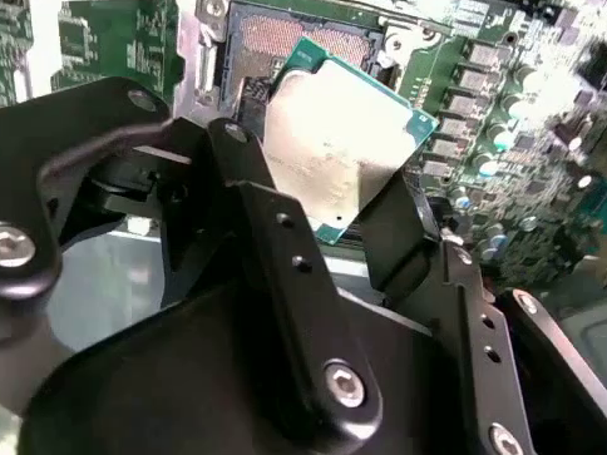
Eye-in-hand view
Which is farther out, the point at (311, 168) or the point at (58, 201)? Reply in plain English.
Probably the point at (311, 168).
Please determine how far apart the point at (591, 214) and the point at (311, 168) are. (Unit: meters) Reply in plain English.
Roughly 0.169 m.
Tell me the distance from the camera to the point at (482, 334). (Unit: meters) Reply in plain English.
Somewhere near 0.097 m.
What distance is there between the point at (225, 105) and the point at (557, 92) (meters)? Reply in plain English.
Estimated: 0.140 m.
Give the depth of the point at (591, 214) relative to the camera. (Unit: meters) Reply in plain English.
0.248 m, roughly.
